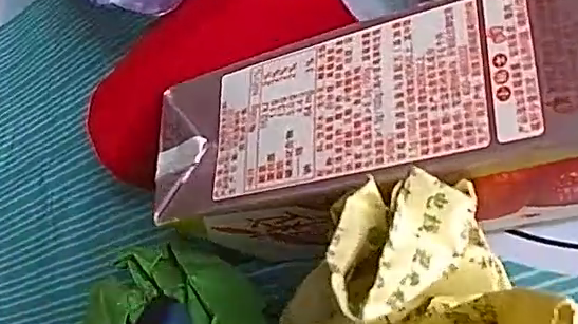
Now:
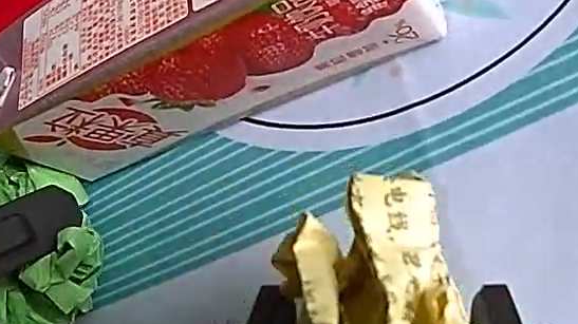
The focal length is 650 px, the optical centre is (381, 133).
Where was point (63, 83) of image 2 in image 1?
[287, 185]
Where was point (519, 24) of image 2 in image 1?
out of view
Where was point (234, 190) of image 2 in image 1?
hidden
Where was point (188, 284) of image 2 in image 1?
out of view
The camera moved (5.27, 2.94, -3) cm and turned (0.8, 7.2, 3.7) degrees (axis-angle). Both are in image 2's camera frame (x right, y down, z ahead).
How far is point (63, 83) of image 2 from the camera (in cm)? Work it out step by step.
Match in image 1: (287, 185)
Lens distortion: too large to triangulate
Depth ≈ 16.0 cm
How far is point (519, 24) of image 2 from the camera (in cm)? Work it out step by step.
Match in image 1: out of view, so can't triangulate
Depth ≈ 17.0 cm
